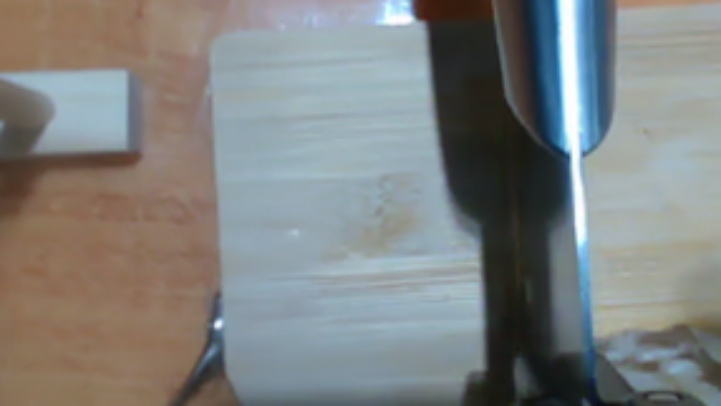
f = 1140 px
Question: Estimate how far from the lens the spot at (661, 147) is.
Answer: 0.270m, roughly.

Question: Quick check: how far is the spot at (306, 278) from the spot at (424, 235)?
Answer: Estimated: 0.029m.

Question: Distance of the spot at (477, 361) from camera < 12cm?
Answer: nope

